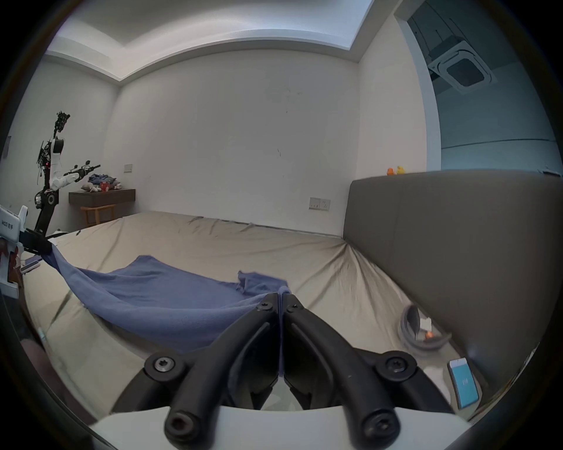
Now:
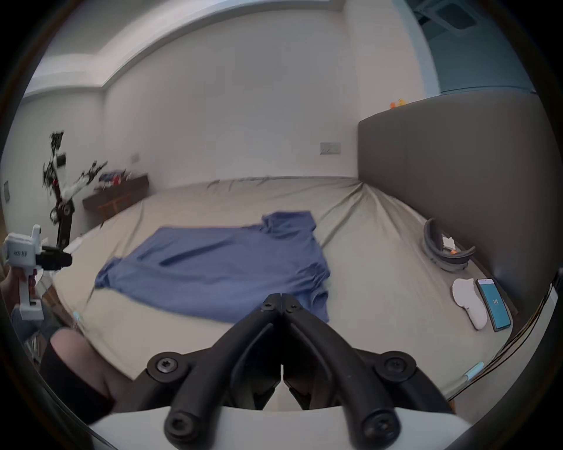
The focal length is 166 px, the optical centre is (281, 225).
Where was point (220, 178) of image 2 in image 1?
[204, 216]
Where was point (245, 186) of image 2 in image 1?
[228, 230]
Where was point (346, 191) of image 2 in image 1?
[329, 255]
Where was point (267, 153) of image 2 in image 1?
[256, 200]
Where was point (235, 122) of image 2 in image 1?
[231, 161]
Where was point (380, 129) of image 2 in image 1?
[372, 195]
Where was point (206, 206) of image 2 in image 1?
[184, 248]
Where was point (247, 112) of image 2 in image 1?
[245, 153]
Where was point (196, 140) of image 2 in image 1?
[190, 169]
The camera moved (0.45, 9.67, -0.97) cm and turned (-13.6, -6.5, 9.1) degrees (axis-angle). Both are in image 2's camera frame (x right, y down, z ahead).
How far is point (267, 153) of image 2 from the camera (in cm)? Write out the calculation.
Same point in image 1: (256, 200)
Lens distortion: small
With the camera's turn undone = (256, 200) rotated by (13.6, 6.5, -9.1) degrees = (267, 161)
Disparity in y = 161 - 153 = 8 px, too small to triangulate
Depth: about 132.6 cm
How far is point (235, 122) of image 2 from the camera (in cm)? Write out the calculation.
Same point in image 1: (231, 161)
Lens distortion: too large to triangulate
Depth: about 122.0 cm
